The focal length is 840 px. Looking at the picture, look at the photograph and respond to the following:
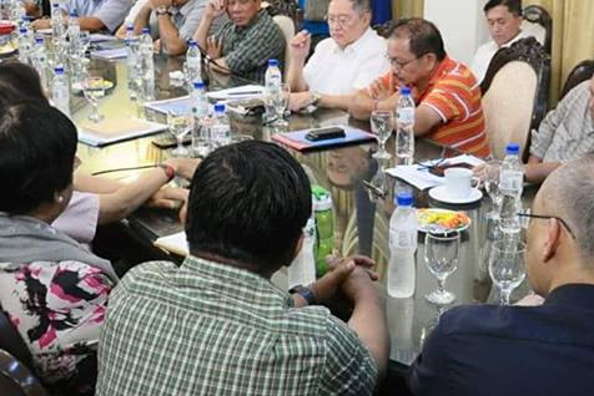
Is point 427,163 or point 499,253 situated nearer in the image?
point 499,253

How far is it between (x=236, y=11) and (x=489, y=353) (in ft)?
10.4

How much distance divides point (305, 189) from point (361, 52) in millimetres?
2385

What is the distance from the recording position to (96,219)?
218cm

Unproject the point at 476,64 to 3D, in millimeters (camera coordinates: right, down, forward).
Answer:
(973, -729, 4512)

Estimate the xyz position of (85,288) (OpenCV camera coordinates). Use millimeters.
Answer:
(-410, 175, 1657)

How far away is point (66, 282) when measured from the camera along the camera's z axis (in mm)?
1646

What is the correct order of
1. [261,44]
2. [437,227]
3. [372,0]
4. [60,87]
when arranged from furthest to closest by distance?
1. [372,0]
2. [261,44]
3. [60,87]
4. [437,227]

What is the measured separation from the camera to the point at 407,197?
74.8 inches

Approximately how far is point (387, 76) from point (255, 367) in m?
2.32

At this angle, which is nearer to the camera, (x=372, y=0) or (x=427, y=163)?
(x=427, y=163)

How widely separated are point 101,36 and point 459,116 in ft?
9.94

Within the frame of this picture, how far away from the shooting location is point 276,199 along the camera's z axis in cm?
133

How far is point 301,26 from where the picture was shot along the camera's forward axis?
5.07m

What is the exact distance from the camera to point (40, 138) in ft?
5.58

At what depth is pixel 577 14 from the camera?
14.5ft

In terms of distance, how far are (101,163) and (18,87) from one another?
1.39 ft

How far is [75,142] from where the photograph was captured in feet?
5.80

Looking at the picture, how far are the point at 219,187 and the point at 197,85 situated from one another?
183 cm

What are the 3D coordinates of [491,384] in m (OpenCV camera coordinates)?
(0.28, 0.27, 1.21)

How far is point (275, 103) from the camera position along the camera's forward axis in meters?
3.24

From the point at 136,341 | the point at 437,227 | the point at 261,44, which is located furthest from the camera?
the point at 261,44

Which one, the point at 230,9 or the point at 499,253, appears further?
the point at 230,9
